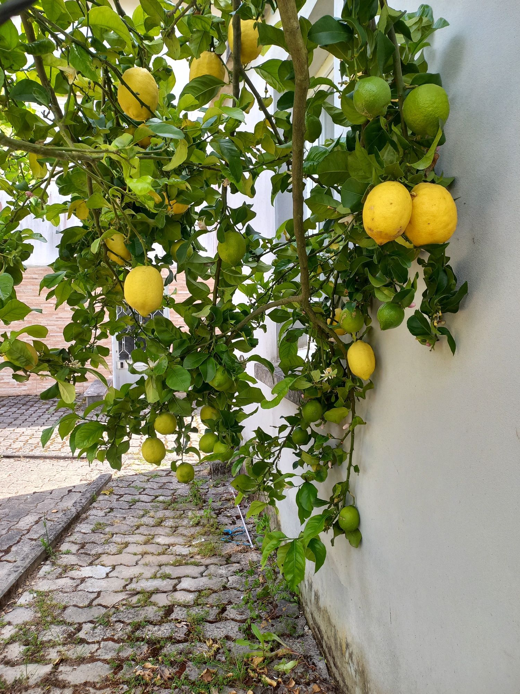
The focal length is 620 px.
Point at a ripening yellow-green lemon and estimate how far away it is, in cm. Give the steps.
Position in the image: (387, 211)
Opposite edges: (378, 244), (396, 180)
Apparent size = sqrt((396 - 378)^2 + (244 - 180)^2) = 66 px
Physical size ≈ 9.2 cm
Depth = focal length * physical size / apparent size = 620 * 9.2 / 66 = 86.4 cm
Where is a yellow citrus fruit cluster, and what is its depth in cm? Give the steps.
Position in the image: (409, 213)
Opposite edges: (362, 211), (456, 215)
Apparent size = sqrt((456 - 362)^2 + (215 - 211)^2) = 94 px
Physical size ≈ 13.5 cm
Depth = focal length * physical size / apparent size = 620 * 13.5 / 94 = 89.0 cm
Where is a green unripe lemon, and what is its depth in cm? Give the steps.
Position in the image: (425, 109)
Opposite edges: (417, 134), (434, 84)
Apparent size = sqrt((434 - 417)^2 + (134 - 84)^2) = 53 px
Physical size ≈ 7.7 cm
Depth = focal length * physical size / apparent size = 620 * 7.7 / 53 = 90.1 cm
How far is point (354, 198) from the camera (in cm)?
98.4
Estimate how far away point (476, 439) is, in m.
1.056
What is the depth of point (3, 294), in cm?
122.9
